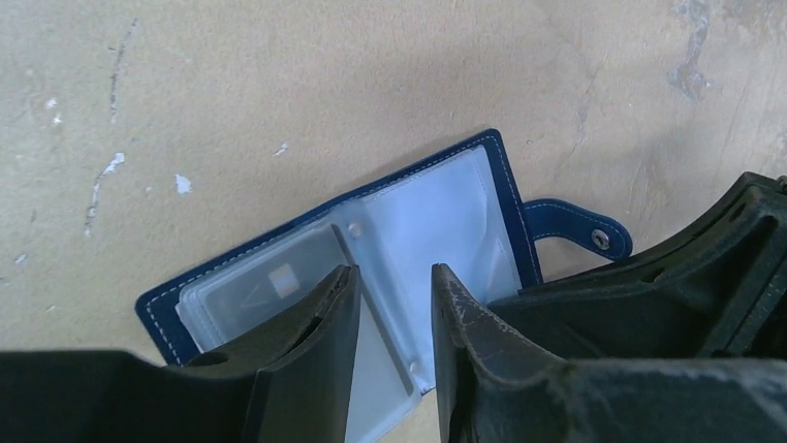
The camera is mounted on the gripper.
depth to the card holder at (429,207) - 19 cm
